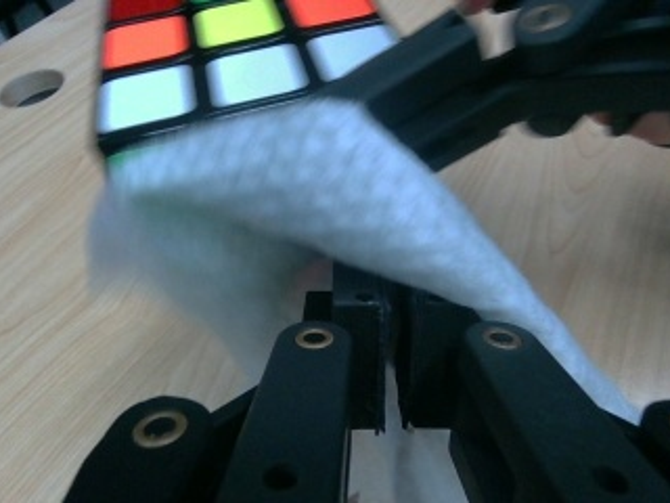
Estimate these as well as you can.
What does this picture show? A black gripper is holding a thin white cloth or tissue over a wood-look table, next to a puzzle cube with coloured squares.
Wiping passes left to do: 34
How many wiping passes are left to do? There are 34 wiping passes left to do.
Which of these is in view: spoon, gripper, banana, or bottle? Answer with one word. Gripper
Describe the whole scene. Black jointed gripper parts reach in from the bottom and the upper right, with a thin, pale, textured sheet between them. Behind the sheet is a puzzle cube with coloured squares, and everything is above a light wood-grain surface with a round hole at the left. Part of the sheet is blurred, as if it is moving.
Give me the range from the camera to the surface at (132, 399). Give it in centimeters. It's roughly 19 cm from the lens.
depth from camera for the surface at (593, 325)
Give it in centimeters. It's 20 cm away.
